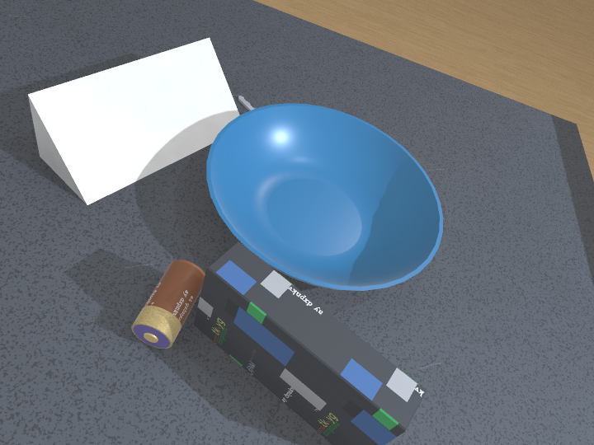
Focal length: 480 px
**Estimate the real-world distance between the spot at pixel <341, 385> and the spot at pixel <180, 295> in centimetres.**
11.2

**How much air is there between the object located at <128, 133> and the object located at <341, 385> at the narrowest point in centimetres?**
11.7

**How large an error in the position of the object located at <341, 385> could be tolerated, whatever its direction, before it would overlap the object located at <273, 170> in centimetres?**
1.8

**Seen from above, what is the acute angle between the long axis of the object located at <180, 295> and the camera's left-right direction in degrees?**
73

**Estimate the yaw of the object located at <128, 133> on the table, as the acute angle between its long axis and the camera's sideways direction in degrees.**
49

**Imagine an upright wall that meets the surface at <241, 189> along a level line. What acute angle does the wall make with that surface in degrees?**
54

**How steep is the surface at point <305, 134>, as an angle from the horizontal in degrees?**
44

